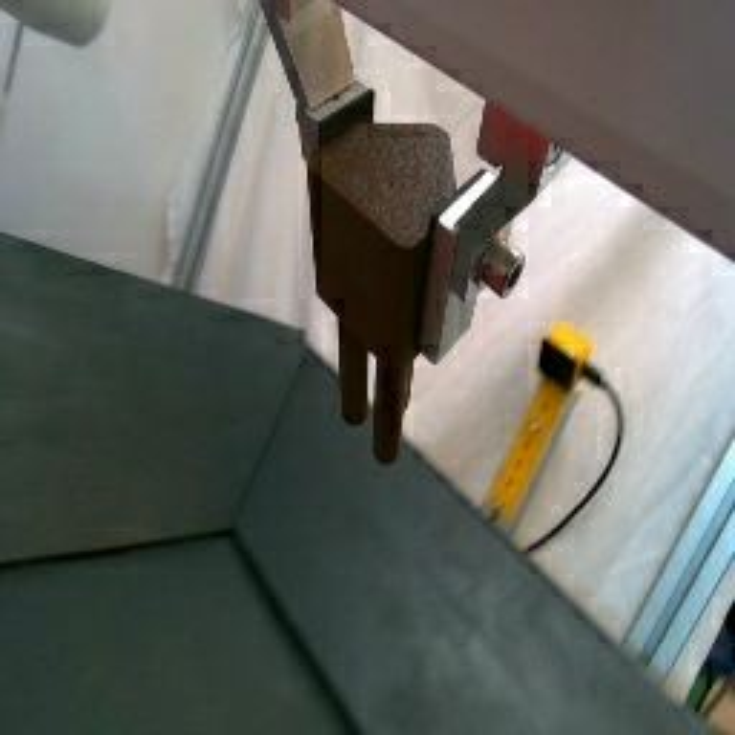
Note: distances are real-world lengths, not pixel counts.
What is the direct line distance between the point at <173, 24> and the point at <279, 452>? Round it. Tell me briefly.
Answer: Approximately 0.73 m.
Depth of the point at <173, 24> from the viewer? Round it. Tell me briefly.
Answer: About 0.88 m.
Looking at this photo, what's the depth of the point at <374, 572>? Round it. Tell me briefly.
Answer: About 0.46 m.
